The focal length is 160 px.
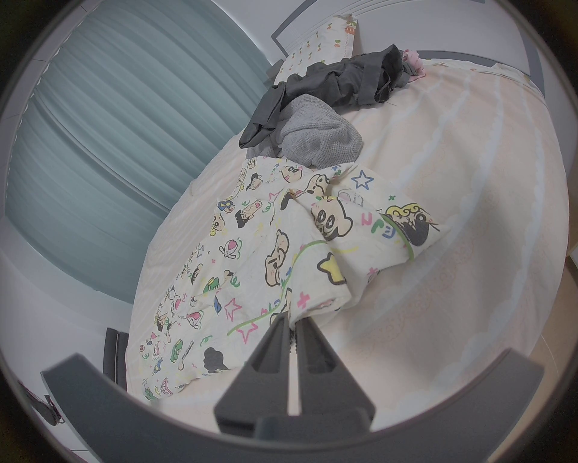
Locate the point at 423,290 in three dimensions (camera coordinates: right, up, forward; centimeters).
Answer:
(10.2, -4.4, 9.0)

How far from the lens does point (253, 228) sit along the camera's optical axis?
0.249 metres

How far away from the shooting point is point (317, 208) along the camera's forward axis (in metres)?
0.134

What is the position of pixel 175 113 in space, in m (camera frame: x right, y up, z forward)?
(-0.945, 0.987, 0.913)

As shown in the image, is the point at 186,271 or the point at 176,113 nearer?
the point at 186,271

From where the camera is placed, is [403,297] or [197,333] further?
[197,333]

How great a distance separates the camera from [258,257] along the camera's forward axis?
0.526ft

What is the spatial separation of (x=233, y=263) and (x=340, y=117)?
279 mm

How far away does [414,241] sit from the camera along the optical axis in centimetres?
9.6

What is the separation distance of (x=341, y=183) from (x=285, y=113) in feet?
0.684

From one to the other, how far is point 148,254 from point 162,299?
927mm

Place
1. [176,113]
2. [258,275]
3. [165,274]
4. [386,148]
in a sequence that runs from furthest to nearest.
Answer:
[176,113], [165,274], [386,148], [258,275]

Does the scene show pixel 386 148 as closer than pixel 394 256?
No

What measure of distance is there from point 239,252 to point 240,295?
0.327 ft

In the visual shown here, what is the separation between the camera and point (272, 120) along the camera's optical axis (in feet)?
0.791

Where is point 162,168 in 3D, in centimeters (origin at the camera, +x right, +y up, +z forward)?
(-113.1, 56.7, 109.4)

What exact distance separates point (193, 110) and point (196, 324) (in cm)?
155.2

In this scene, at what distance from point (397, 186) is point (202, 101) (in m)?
1.588

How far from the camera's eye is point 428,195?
121 mm

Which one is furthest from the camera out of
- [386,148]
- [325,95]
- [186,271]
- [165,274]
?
[165,274]

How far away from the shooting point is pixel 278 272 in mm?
129

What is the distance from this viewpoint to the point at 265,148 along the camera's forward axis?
1.017ft

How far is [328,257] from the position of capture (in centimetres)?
9.1
